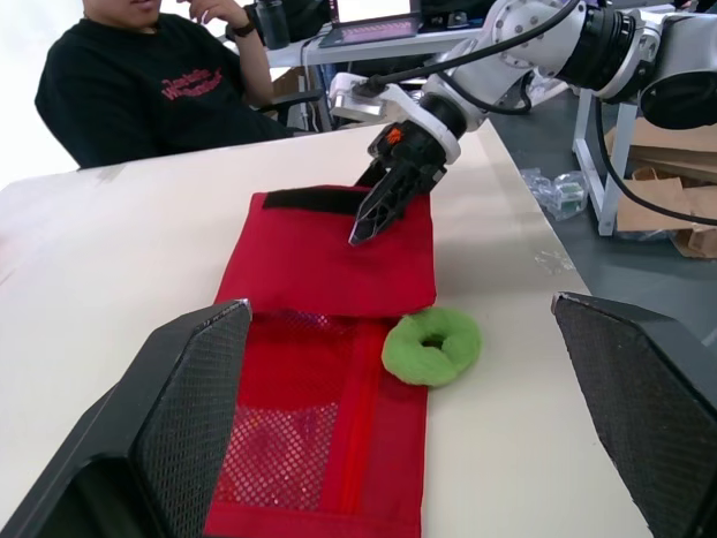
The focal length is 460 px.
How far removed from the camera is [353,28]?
1387mm

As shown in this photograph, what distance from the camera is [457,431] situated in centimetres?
26.8

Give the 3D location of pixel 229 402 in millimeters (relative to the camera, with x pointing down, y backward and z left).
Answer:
(26, -88, 25)

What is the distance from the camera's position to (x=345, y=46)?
4.156 feet

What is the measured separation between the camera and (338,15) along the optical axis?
1.402 metres

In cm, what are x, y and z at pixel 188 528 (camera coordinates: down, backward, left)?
(3.9, -6.8, 2.6)

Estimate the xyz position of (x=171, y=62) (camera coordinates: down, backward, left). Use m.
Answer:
(-0.429, -0.938, 0.389)

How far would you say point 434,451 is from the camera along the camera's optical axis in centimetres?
26.1

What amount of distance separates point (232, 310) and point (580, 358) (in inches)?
2.83

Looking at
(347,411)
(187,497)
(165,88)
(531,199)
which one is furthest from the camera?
(165,88)

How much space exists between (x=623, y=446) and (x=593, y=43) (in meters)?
0.326

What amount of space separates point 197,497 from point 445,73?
0.334 metres

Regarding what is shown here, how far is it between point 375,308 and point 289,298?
0.063m

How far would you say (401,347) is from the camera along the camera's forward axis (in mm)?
304

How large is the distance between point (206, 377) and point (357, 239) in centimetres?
27.6

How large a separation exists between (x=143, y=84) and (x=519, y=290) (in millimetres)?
844

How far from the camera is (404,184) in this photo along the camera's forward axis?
34.0cm

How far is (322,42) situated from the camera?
1343 millimetres

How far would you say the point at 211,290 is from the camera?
405 mm

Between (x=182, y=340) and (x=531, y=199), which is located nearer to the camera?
(x=182, y=340)

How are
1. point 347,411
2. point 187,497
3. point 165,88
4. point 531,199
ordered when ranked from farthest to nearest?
point 165,88, point 531,199, point 347,411, point 187,497

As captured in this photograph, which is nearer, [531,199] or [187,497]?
[187,497]
